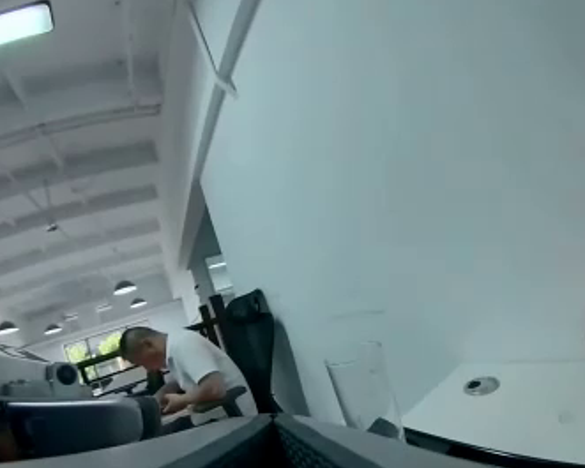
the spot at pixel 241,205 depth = 1.47 m
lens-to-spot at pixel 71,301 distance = 4.19 m
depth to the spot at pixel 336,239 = 0.84 m
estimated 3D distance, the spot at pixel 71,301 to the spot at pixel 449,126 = 6.13 m
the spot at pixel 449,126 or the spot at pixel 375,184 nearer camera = the spot at pixel 449,126
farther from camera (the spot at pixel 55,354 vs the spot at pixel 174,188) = the spot at pixel 55,354
